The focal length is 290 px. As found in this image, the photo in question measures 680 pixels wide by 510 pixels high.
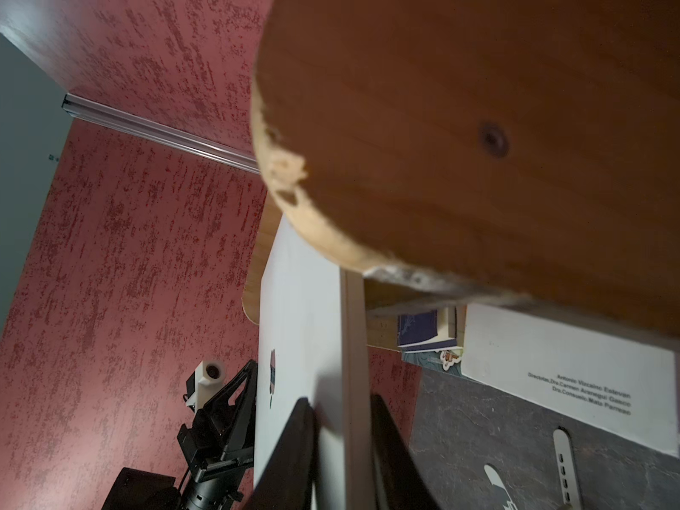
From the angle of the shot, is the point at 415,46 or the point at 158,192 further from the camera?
the point at 158,192

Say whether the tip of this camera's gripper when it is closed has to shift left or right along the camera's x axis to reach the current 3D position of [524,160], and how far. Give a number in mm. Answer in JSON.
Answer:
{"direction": "right", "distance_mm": 45}

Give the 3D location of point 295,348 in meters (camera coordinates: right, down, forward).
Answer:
(-0.021, 0.041, 0.135)

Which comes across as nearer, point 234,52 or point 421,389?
point 234,52

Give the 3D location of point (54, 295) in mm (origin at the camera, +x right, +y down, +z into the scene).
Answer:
(-701, 92, 691)

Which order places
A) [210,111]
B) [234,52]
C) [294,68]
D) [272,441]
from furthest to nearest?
[210,111]
[234,52]
[272,441]
[294,68]

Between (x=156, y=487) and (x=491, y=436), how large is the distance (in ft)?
1.754

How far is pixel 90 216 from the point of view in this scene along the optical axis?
2.361 feet

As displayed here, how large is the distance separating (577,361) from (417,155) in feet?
0.686

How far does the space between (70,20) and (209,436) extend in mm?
575

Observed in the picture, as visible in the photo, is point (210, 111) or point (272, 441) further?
point (210, 111)

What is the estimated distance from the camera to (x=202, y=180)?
79.5 centimetres

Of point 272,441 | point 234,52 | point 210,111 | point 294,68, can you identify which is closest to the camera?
point 294,68

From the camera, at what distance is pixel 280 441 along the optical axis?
0.075m

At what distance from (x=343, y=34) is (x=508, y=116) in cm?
4.4

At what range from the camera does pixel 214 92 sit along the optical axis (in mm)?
519

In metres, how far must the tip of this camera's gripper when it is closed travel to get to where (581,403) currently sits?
0.182

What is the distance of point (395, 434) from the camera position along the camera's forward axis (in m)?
0.078

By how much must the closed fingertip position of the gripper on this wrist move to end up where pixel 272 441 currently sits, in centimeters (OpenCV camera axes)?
(-4.1, 5.6, 7.9)

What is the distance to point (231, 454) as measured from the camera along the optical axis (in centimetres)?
30.7

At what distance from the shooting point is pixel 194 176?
0.791 m

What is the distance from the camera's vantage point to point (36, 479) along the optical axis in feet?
2.134

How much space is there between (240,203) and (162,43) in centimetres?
42.9

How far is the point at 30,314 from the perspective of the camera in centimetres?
67.8

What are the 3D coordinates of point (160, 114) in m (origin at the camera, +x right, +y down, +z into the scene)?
(-0.446, -0.324, 0.697)

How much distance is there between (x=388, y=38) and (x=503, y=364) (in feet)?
0.840

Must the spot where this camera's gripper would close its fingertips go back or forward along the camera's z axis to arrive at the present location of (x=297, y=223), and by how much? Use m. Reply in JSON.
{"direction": "back", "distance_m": 0.031}
